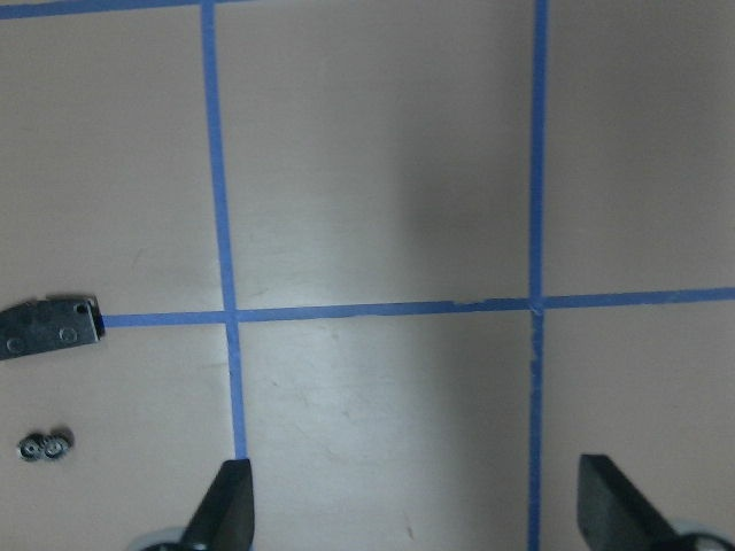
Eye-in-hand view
Question: Estimate the camera's range to the spot at pixel x=665, y=317. Use cm.
Answer: I'd estimate 41.7 centimeters.

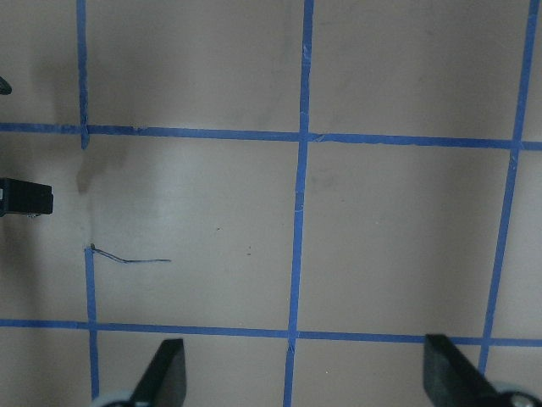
Question: Estimate the camera's range to the spot at pixel x=83, y=300. Use cm.
Answer: I'd estimate 48.4 centimeters.

